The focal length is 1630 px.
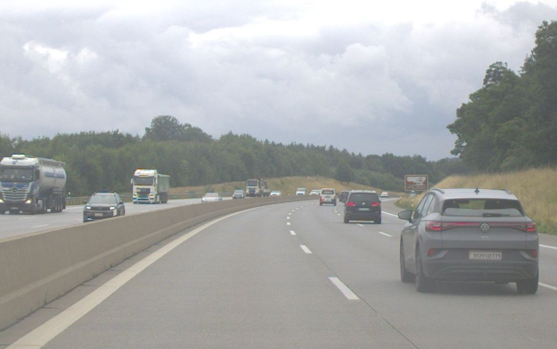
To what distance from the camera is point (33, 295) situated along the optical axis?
62.1ft

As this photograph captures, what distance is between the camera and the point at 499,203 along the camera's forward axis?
23090mm

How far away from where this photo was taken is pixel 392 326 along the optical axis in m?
18.7

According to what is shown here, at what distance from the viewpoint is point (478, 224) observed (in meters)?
22.9

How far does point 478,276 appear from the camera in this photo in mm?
22872

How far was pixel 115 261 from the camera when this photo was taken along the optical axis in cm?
2971

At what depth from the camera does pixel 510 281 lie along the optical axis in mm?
22848

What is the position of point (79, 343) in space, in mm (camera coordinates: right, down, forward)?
(-1972, 1658, 16145)

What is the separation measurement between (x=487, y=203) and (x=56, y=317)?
23.0 ft

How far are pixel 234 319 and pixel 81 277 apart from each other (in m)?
5.13

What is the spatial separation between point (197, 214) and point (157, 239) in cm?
2288

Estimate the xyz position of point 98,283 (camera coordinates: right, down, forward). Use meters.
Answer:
(-2.87, 1.72, 25.94)

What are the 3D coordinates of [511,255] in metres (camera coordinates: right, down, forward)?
(3.22, 1.11, 22.60)

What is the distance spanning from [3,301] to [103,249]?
11133 mm

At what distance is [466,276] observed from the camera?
22.9m

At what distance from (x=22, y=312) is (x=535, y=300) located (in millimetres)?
8865

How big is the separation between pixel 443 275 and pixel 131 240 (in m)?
12.4

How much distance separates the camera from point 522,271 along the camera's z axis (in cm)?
2274
